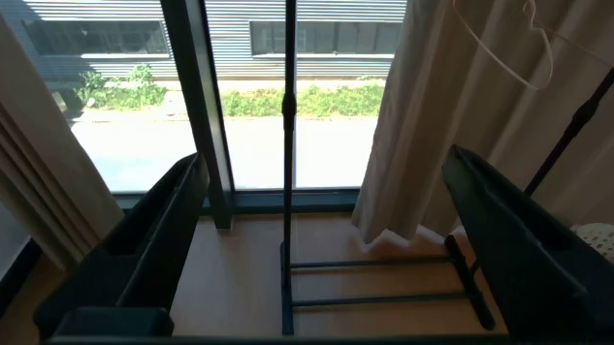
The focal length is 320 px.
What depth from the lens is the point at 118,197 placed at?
4.768ft

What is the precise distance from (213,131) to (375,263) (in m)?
0.837

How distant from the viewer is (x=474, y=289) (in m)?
1.250

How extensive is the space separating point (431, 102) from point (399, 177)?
1.029 ft

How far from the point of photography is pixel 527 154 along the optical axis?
1.161m

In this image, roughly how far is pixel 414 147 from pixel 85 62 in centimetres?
116.8

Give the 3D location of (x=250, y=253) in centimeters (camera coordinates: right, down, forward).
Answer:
(-24.0, 34.3, 134.6)

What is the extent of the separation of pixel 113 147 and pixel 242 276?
76.6 cm

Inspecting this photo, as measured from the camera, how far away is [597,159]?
1.148 meters

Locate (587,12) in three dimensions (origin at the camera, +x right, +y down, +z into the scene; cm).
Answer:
(70.2, -40.2, 79.7)

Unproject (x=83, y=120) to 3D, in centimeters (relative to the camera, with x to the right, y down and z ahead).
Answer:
(-87.3, -20.4, 122.1)

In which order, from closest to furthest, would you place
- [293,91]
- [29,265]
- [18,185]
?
[293,91] < [18,185] < [29,265]

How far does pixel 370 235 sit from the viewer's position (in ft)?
4.398

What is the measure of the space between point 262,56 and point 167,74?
0.342 metres

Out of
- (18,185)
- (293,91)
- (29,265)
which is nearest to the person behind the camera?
(293,91)

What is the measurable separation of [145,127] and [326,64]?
29.76 inches

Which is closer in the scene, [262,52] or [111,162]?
[262,52]

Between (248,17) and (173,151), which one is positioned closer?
(248,17)

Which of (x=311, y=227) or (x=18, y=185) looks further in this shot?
(x=311, y=227)

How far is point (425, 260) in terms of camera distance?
4.450ft

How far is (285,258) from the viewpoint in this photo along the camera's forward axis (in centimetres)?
108.9

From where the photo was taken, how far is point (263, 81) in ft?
3.838

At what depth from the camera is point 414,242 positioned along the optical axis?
4.686 feet
